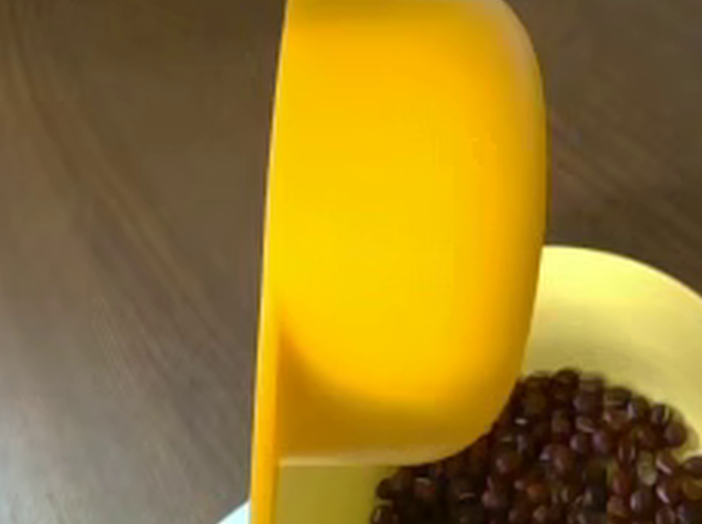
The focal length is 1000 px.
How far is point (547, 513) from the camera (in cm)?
25.5
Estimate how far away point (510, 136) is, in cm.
10.4
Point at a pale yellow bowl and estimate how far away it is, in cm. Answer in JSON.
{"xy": [626, 323], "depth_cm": 25.7}
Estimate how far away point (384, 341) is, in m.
0.10
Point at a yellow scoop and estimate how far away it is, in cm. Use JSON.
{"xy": [406, 163], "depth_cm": 10.0}
